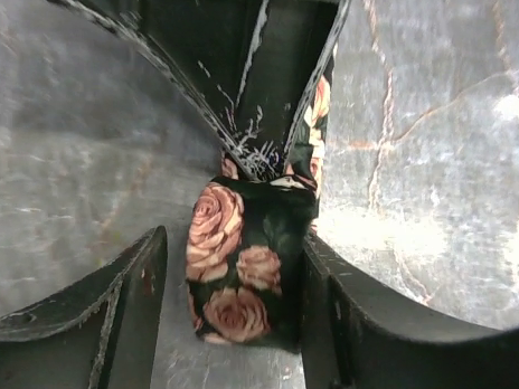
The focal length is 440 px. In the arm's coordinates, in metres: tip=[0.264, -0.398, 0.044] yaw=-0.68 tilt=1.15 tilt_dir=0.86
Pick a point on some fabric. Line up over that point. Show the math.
Fabric: pixel (251, 226)
Where the gripper would land: (228, 237)
Gap right in the picture: about 0.006 m
Gap up in the picture: about 0.002 m
Picture right, in the arm's axes = (cos(yaw), sin(yaw)) = (cos(-0.68), sin(-0.68)) = (0.778, -0.629)
Picture up, in the arm's axes = (-sin(yaw), cos(yaw)) = (0.629, 0.778)
Move = gap right * picture right + gap up * picture up = 0.006 * (0.778, -0.629) + 0.002 * (0.629, 0.778) = (0.006, -0.002) m
Goal = tip + move = (0.264, -0.398) + (0.006, -0.002) = (0.270, -0.400) m
Length of the move = sqrt(0.006^2 + (-0.002)^2) = 0.006 m
Lined up before the move (within 0.02 m)? 0.006 < 0.02, so yes
